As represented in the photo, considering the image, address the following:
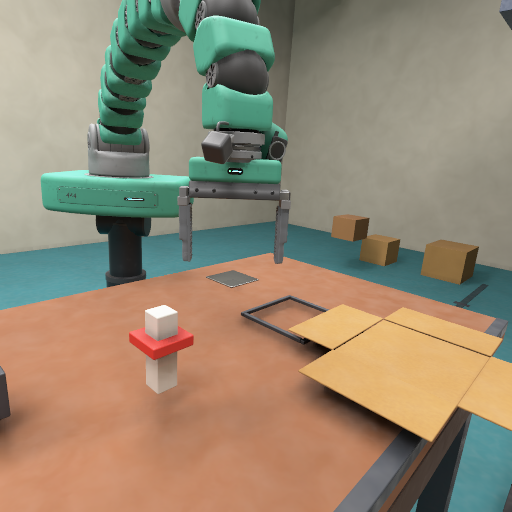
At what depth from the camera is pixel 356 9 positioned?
18.188 feet

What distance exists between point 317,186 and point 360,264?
7.743ft

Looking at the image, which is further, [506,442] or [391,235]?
[391,235]

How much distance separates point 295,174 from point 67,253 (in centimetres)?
411.0

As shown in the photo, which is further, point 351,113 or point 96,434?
point 351,113

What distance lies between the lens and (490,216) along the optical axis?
15.577 feet

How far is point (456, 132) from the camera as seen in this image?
487.3 centimetres

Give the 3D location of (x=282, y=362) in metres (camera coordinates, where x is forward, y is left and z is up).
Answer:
(0.593, -0.042, -0.171)

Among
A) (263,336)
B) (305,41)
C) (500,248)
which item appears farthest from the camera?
(305,41)

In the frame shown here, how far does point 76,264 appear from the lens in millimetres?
3817

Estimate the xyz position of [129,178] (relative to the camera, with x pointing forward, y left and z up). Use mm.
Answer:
(987, 337, 207)

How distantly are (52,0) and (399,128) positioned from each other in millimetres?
4529

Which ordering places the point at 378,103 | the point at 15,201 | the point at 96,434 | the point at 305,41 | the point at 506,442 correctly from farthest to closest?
the point at 305,41, the point at 378,103, the point at 15,201, the point at 506,442, the point at 96,434

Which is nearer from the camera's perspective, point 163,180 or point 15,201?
point 163,180

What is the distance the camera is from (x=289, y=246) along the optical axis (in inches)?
205.13

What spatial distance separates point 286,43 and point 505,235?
462.6cm

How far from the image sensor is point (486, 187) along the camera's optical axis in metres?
4.731

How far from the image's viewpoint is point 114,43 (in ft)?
2.443

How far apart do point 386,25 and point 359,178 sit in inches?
84.94

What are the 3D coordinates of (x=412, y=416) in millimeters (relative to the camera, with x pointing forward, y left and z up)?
(433, -183, -188)

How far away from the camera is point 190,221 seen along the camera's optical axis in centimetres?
47.4

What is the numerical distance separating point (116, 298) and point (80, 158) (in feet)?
13.648

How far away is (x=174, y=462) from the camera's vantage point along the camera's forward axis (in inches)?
15.31
